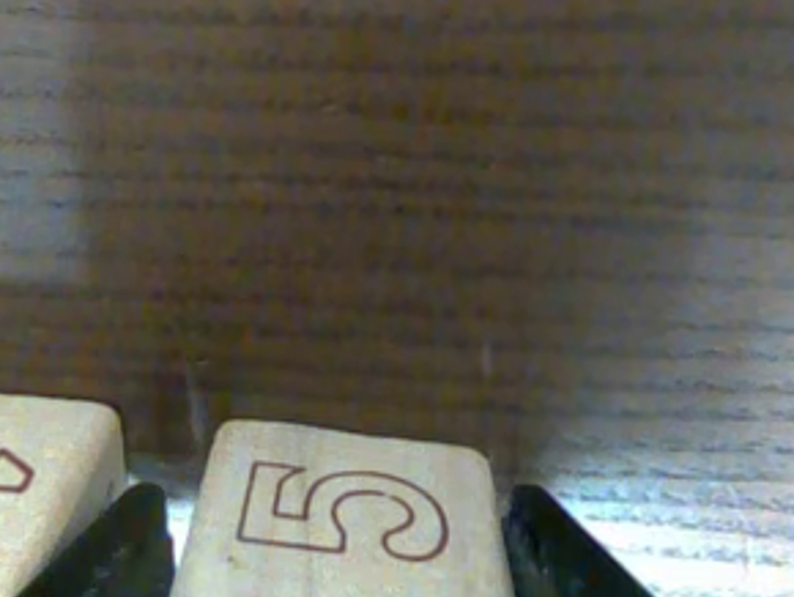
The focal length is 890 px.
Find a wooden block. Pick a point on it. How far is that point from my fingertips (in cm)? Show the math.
Where the fingertips would meet: at (315, 538), depth ≈ 9.5 cm
Wooden block: at (340, 524), depth ≈ 8.3 cm
Ahead = object depth − fingertip depth = 8.3 − 9.5 = -1.2 cm
Right of the fingertips ≈ 0.3 cm
Down from the fingertips ≈ -0.6 cm
Distance = √(ahead² + right² + down²) = √((-1.2)² + 0.3² + (-0.6)²) = 1.4 cm
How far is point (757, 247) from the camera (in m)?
0.088
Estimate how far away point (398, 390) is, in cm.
9.6
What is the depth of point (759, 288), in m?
0.090
